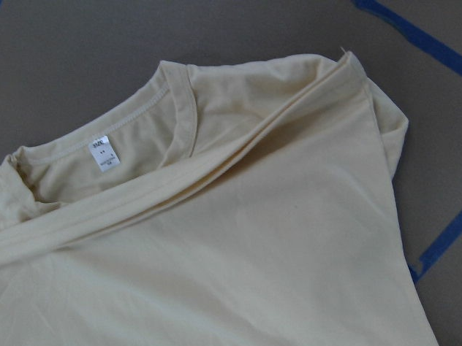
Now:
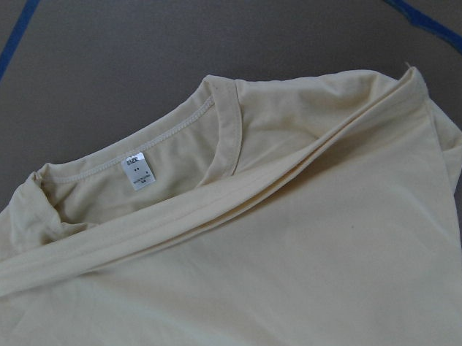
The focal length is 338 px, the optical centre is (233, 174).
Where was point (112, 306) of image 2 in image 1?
[83, 278]
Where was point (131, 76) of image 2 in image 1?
[94, 62]
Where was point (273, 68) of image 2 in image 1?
[225, 53]
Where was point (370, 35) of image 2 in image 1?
[316, 19]
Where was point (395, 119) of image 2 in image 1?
[339, 102]
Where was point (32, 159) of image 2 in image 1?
[8, 142]
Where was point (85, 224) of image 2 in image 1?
[58, 203]
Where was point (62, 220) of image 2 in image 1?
[36, 200]
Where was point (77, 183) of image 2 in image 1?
[49, 165]
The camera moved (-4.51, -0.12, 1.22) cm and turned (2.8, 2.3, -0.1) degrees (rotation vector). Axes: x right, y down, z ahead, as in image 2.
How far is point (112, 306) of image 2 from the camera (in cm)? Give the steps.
Match in image 1: (83, 278)
Lens distortion: small
With the camera's turn undone = (83, 278) rotated by (-2.8, -2.3, 0.1) degrees = (64, 298)
Disparity in x = 64 - 112 = -48 px
Pixels from centre = 64 - 233 = -169 px
Depth = (focal length * move right - pixels from centre * move ahead) / disparity = (338 * (-4.51) - (-169) * 1.22) / (-48) = (-1524.38 - (-206.18)) / (-48) = -1318.2 / (-48) = 27.5 cm
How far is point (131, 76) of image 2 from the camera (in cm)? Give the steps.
Match in image 1: (94, 62)
Lens distortion: small
With the camera's turn undone = (94, 62) rotated by (-2.8, -2.3, 0.1) degrees = (80, 78)
Disparity in x = 80 - 131 = -51 px
Pixels from centre = 80 - 233 = -153 px
Depth = (focal length * move right - pixels from centre * move ahead) / disparity = (338 * (-4.51) - (-153) * 1.22) / (-51) = (-1524.38 - (-186.66)) / (-51) = -1337.72 / (-51) = 26.2 cm
